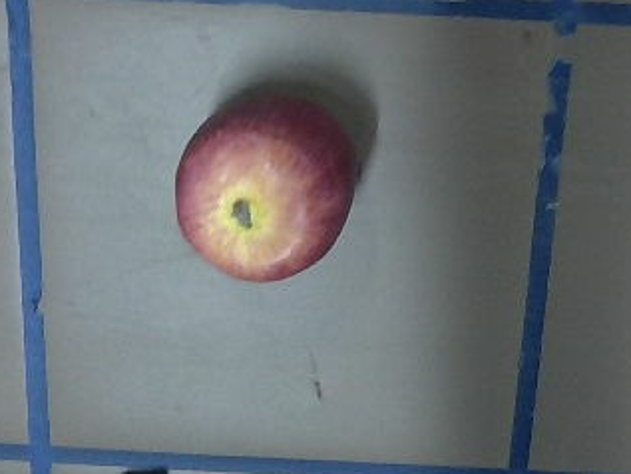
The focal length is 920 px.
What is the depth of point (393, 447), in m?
0.467
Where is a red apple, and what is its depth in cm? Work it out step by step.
Pixel: (265, 178)
Endpoints: (223, 270), (307, 101)
Size in pixels = √((307 − 223)² + (270 − 101)²) = 189 px
Physical size ≈ 8.0 cm
Distance = focal length × physical size ÷ size in pixels = 920 × 8.0 ÷ 189 = 38.9 cm
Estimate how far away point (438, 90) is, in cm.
41.6
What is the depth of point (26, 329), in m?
0.449
